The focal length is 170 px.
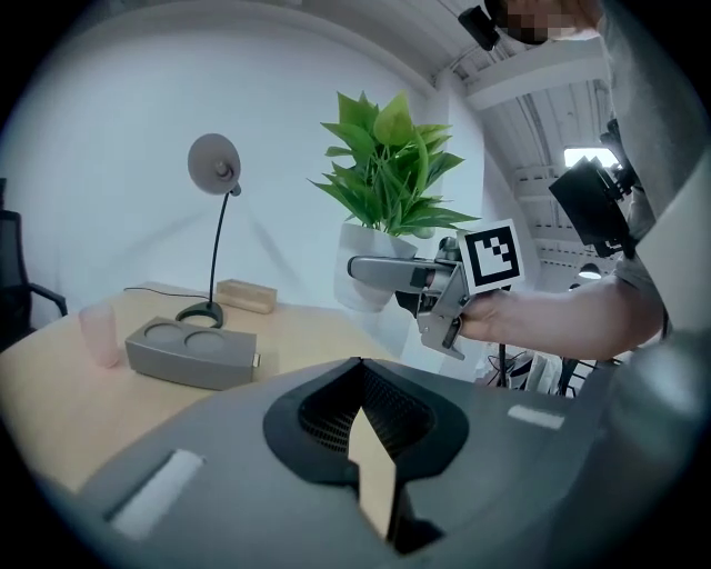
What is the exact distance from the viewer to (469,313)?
0.540 ft

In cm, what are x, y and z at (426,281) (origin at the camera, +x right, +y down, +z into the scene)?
(7.0, 0.0, 16.5)

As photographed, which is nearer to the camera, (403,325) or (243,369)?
(243,369)

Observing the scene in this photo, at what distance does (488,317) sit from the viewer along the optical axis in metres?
0.157

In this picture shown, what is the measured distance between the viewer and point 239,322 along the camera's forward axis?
17.97 inches

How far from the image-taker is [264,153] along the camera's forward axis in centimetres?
58.7

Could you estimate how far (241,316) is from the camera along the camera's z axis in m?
0.502

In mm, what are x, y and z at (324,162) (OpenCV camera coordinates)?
(-160, -585, 717)

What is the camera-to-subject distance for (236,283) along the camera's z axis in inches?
23.01

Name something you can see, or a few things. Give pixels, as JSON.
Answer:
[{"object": "pot", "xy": [360, 293]}]

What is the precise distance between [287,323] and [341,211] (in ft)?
1.922

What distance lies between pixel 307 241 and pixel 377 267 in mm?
665

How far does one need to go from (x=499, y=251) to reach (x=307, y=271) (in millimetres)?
751

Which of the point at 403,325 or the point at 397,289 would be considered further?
the point at 403,325

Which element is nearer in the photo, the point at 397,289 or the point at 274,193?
the point at 397,289

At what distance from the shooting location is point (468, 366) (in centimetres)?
108.5

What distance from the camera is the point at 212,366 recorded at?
19.7 centimetres

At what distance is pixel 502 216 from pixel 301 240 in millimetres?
2542
